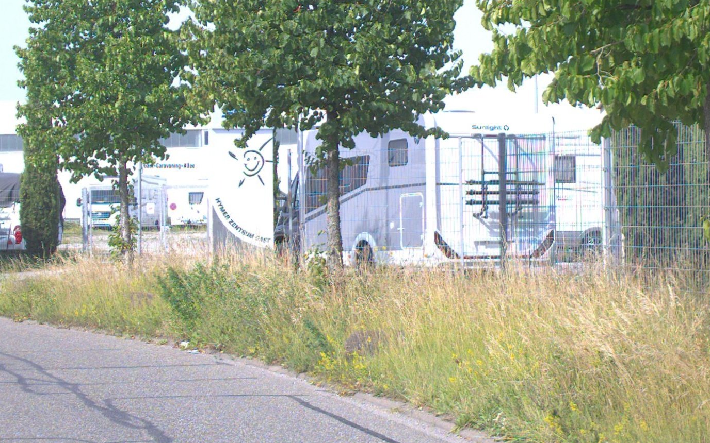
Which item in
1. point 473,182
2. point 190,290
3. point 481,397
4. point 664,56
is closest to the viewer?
point 664,56

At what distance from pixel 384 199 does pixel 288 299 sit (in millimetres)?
8921

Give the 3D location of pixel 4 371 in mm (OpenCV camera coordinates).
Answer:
(-3005, 1283, 15125)

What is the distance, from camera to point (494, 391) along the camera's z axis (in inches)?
458

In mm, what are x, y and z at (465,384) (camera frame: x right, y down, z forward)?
(767, 1124, 12287)

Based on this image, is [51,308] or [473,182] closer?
[51,308]

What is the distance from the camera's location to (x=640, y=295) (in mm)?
11430

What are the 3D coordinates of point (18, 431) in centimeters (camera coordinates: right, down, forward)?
(-212, 131, 1109)

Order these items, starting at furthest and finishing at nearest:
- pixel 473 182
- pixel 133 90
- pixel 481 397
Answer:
pixel 473 182 → pixel 133 90 → pixel 481 397

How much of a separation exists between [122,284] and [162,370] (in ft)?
22.8

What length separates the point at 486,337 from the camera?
12739mm

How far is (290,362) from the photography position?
15781 millimetres

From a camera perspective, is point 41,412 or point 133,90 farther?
point 133,90

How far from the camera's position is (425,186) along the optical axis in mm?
27645

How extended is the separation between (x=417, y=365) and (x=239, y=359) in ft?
12.2

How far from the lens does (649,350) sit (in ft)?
33.9

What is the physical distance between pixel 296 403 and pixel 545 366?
2423mm

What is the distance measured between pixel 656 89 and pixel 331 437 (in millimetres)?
2909

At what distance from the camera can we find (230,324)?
58.3 ft

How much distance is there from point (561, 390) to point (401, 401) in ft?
8.57

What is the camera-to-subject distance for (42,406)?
12.4 metres

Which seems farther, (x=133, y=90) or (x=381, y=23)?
(x=133, y=90)

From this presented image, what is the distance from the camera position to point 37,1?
24338 millimetres
